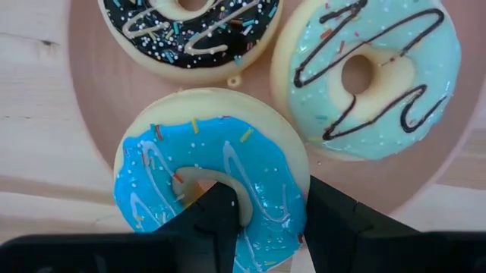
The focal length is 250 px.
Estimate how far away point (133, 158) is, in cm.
8.7
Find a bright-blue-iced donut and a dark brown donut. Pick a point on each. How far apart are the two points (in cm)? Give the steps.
Bright-blue-iced donut: at (206, 162), depth ≈ 8.4 cm
Dark brown donut: at (190, 26), depth ≈ 10.5 cm
Offset across the image ≈ 5.6 cm
Depth offset = 10.5 - 8.4 = 2.1 cm
Total distance = sqrt(offset across the image^2 + depth offset^2) = sqrt(5.6^2 + 2.1^2) = 6.0 cm
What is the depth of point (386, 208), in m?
0.128
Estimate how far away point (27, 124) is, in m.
0.156
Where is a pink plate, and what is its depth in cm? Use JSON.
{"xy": [92, 84], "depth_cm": 12.5}
